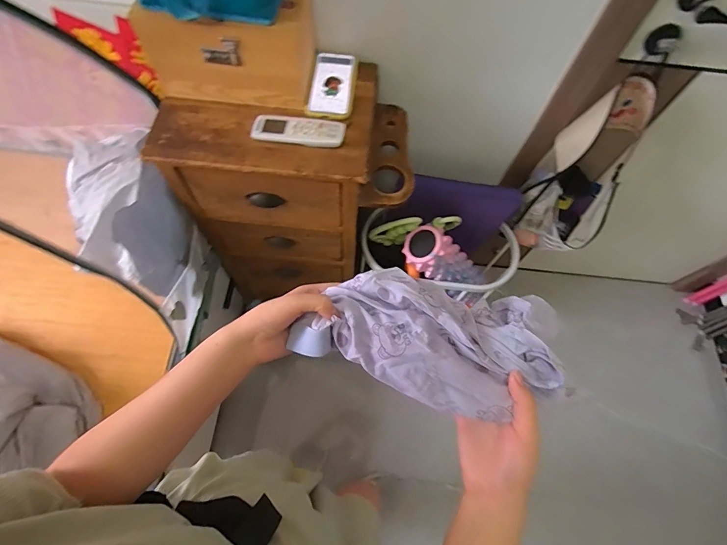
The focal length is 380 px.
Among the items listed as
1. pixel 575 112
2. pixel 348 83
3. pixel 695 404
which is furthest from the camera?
pixel 695 404

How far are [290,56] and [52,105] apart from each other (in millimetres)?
748

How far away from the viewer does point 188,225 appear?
85.3 centimetres

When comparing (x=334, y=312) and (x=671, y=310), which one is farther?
(x=671, y=310)

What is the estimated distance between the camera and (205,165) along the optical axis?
0.674 meters

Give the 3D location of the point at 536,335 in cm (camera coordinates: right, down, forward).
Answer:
(15.3, 5.6, 33.7)

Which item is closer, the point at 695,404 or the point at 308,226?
the point at 308,226

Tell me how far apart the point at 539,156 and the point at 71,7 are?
104.1 cm

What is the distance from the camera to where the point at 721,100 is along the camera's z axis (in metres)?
1.137

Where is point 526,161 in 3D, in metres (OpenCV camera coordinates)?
(0.416, -0.286, 0.976)

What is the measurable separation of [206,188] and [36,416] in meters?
0.559

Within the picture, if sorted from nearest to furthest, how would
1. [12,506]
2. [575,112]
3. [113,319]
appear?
[12,506]
[575,112]
[113,319]

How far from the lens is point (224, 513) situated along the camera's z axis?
0.370 metres

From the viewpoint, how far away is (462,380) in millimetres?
335

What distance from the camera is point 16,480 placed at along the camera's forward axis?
0.263m

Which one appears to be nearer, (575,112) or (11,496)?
(11,496)

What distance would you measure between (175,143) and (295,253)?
38.4cm

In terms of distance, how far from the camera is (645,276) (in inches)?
59.90

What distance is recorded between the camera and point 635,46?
2.290 feet

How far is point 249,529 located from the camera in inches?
14.48

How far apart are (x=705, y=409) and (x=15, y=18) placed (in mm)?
2299

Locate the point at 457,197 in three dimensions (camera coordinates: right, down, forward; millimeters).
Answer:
(251, -201, 1015)

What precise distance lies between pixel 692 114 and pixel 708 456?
1224mm
